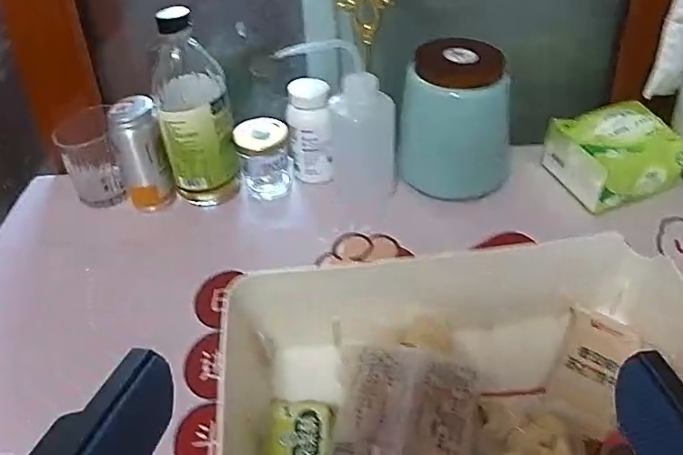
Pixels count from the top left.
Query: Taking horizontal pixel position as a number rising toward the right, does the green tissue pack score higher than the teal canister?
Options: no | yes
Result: yes
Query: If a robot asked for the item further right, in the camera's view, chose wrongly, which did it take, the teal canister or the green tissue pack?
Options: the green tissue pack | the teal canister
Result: the teal canister
